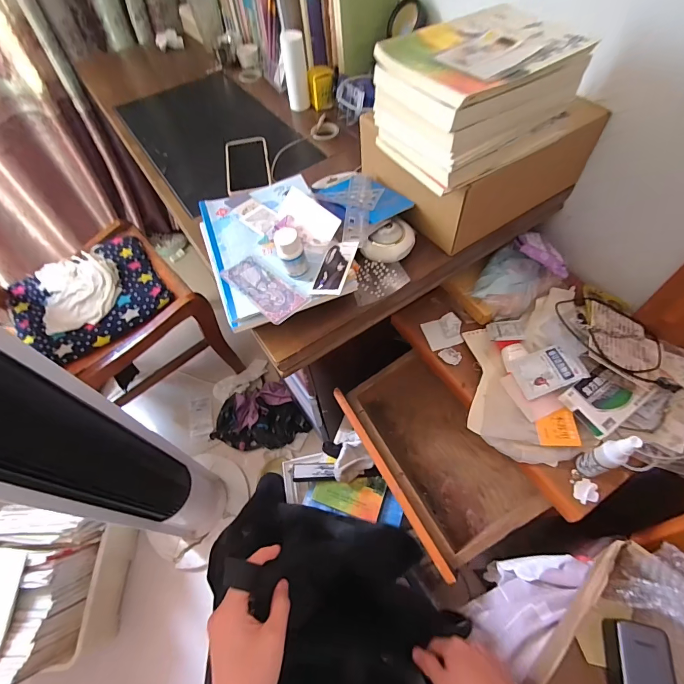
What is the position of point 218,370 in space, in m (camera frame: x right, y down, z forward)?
(-0.577, 0.134, 1.740)

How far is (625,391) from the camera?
1.806ft

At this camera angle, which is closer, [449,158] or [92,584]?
[449,158]

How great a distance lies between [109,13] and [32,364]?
123.6cm

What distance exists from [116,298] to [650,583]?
48.36 inches

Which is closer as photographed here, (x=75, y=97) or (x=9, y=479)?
(x=9, y=479)

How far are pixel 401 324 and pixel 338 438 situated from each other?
0.340 metres

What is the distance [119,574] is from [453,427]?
984mm

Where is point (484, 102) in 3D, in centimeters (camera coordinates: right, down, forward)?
(14.6, -24.6, 38.2)

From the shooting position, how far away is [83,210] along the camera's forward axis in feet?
5.040

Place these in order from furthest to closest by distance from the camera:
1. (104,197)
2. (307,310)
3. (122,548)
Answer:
1. (104,197)
2. (122,548)
3. (307,310)

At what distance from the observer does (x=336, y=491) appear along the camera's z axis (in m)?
0.823

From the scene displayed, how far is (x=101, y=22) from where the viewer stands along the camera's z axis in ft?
3.828

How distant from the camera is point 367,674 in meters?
0.419

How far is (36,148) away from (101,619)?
4.949ft

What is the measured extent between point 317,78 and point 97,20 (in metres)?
0.952

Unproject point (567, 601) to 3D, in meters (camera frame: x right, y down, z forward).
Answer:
(0.315, 0.363, 0.521)

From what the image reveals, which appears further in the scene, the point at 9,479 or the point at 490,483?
the point at 490,483

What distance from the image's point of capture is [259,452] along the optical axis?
1.231 meters

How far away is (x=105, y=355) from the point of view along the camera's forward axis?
3.173 ft

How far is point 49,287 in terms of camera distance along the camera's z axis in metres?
1.066

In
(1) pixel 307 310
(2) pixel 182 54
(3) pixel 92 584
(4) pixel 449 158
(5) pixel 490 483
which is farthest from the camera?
(2) pixel 182 54

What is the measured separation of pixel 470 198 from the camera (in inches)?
19.42
